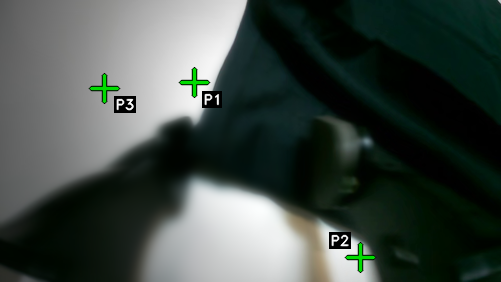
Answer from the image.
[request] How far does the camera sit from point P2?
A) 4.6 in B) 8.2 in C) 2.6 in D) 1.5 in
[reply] A
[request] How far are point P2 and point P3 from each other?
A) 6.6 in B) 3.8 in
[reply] A
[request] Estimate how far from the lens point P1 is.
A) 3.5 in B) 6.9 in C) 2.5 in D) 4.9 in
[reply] D
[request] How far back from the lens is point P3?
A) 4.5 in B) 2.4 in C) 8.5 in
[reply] A
